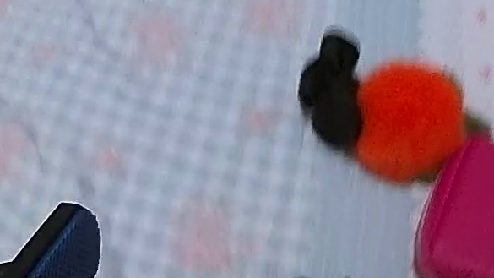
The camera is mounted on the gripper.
**Question:** how wide the orange pompom @ x=410, y=104 is?
**Answer:** ~6.6 centimetres

